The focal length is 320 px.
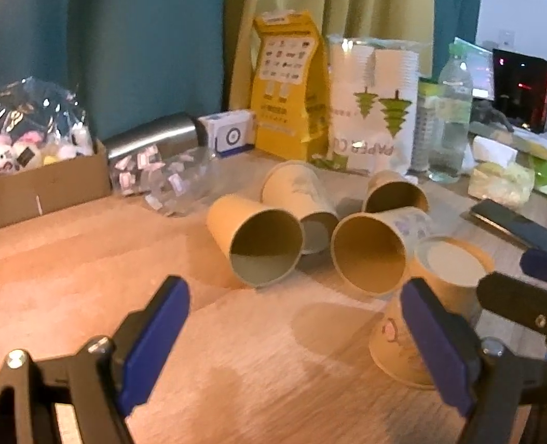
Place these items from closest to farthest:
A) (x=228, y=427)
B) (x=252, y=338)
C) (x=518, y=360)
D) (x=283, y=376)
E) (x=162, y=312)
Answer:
(x=518, y=360) → (x=162, y=312) → (x=228, y=427) → (x=283, y=376) → (x=252, y=338)

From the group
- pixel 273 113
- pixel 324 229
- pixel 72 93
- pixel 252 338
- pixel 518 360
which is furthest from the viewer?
pixel 273 113

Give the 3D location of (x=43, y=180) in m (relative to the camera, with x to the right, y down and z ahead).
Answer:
(-0.297, -0.048, 0.329)

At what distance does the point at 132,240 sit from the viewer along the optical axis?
315 millimetres

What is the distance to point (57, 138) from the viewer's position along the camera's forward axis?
0.365m

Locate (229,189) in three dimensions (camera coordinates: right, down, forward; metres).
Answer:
(-0.061, -0.045, 0.441)

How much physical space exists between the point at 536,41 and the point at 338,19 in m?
1.808

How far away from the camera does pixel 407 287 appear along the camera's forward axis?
10.8 cm

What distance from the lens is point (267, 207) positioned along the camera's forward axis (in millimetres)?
246

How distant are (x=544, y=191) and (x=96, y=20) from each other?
81.5cm

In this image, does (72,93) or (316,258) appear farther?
(72,93)

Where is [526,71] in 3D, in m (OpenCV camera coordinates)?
(1.523, -0.889, 1.302)

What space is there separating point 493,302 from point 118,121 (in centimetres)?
51.0

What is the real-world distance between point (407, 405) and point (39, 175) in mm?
445

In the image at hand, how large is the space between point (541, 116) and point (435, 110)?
5.424 feet

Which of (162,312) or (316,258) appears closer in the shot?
(162,312)

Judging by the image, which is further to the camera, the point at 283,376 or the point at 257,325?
the point at 257,325

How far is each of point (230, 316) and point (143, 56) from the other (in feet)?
1.334

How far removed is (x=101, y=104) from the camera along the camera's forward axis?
0.413 meters

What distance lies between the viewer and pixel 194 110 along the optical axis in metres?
0.530

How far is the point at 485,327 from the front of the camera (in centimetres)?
21.1

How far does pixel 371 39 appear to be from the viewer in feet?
1.362

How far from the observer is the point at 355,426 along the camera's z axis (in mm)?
152
